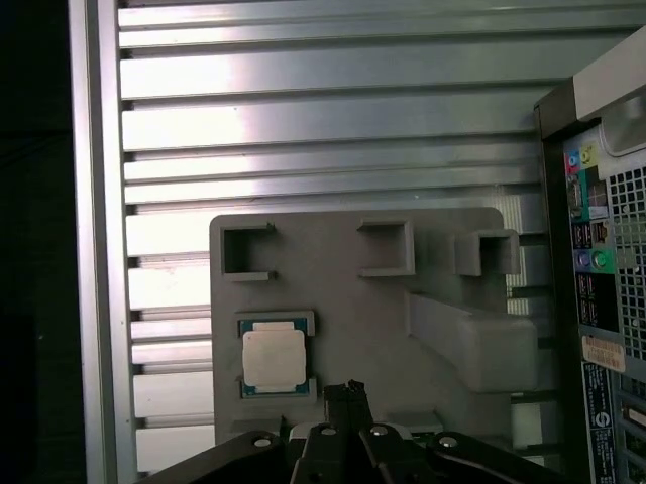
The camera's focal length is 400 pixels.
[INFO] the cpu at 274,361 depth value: 28 centimetres
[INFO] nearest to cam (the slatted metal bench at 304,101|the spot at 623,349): the spot at 623,349
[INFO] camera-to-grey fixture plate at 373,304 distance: 29 centimetres
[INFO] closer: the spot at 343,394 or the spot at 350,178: the spot at 343,394
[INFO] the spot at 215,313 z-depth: 29 centimetres
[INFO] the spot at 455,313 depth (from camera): 18 centimetres
